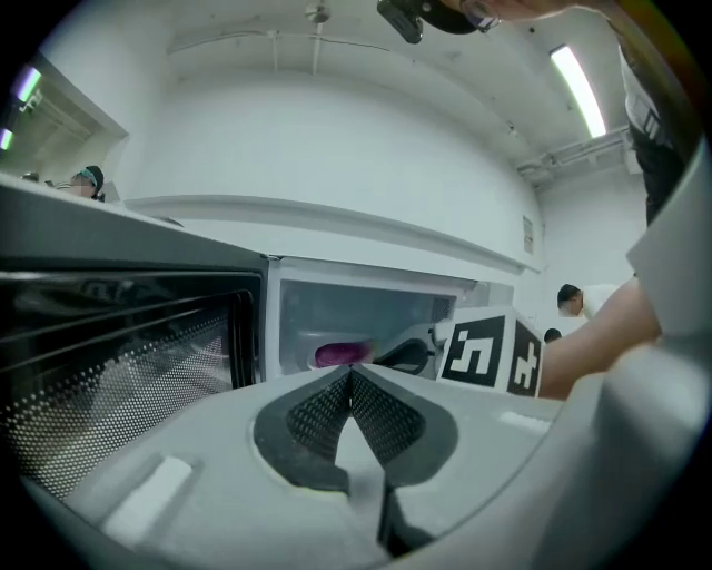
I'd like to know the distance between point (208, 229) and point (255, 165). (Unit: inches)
25.2 in
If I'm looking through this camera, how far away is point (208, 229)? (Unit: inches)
42.9 in
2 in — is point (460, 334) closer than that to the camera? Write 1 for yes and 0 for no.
0
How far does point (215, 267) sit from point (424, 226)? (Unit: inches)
59.8 in
